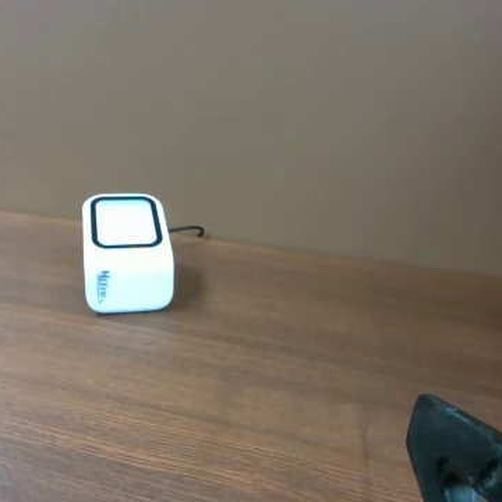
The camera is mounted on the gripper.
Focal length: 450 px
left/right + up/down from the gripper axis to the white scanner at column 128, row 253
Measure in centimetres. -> left 6.4 centimetres, down 11.8 centimetres
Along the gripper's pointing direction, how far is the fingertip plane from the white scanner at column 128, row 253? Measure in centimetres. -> 33.4 centimetres
